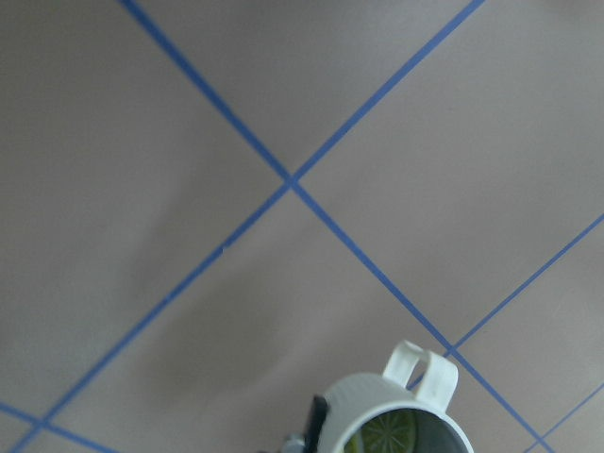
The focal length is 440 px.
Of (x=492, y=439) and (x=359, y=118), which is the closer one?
(x=359, y=118)

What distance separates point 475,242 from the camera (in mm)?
593

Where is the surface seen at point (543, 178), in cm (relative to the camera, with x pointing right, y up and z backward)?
(32.0, 6.7, -58.4)

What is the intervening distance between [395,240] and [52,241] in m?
0.38

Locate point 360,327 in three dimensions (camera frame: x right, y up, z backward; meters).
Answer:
(0.078, -0.134, -0.595)

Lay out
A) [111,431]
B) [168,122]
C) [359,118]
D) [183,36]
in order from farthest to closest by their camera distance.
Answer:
[111,431]
[359,118]
[168,122]
[183,36]

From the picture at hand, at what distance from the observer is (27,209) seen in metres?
0.40

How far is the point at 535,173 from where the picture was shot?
22.67 inches

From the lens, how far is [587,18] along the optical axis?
499 millimetres

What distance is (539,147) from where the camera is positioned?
0.56 meters

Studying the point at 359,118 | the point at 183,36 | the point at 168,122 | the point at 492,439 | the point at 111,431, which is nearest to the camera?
the point at 183,36

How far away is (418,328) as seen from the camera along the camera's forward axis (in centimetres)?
63.1

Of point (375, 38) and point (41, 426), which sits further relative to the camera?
point (41, 426)

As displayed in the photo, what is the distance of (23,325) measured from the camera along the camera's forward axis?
0.45 m

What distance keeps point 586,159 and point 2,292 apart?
716 mm

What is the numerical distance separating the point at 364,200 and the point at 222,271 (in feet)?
0.60

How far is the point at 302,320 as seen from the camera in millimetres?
558

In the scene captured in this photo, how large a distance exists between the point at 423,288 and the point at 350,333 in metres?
0.12

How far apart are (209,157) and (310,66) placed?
13.3 centimetres

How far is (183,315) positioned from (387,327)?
0.28 metres

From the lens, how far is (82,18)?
35.6cm

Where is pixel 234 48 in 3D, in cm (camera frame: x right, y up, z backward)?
(-6.2, 16.5, -40.2)

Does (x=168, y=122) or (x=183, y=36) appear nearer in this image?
(x=183, y=36)
